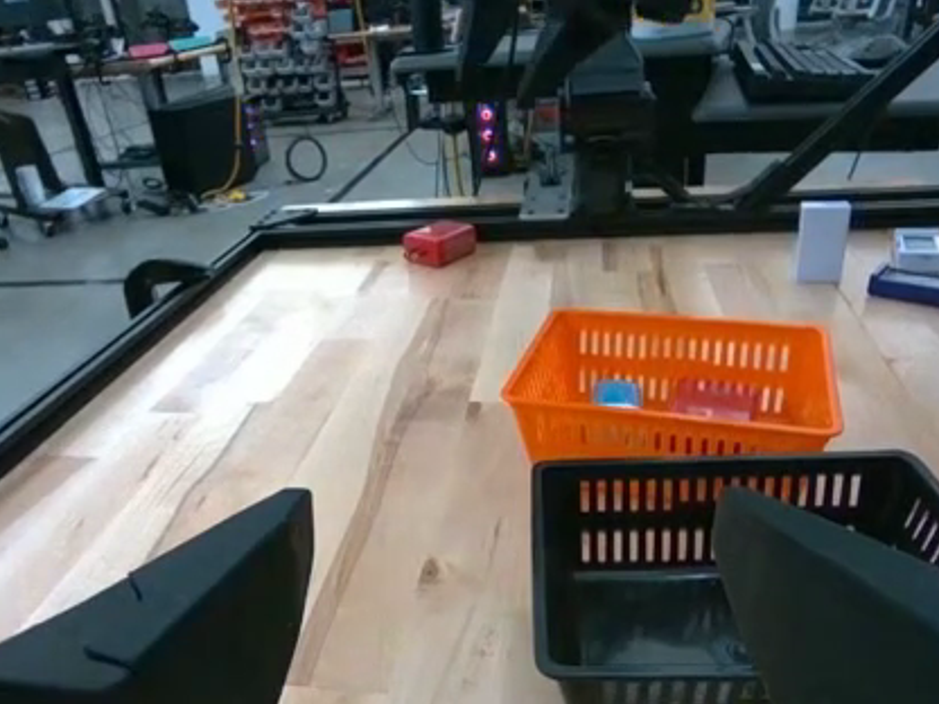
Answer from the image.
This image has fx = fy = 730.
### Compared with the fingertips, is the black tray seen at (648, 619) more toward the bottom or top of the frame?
The black tray seen at (648, 619) is nearer the bottom of the frame than the fingertips.

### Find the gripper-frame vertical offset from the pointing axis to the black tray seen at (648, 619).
Roughly 13.8 centimeters down.

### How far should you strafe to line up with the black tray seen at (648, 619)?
My estimate is 7.1 centimeters right.

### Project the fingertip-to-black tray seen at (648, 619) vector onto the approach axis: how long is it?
15.3 centimeters along the approach axis.

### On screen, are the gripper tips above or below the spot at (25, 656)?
The gripper tips appear above the spot at (25, 656) in the image.

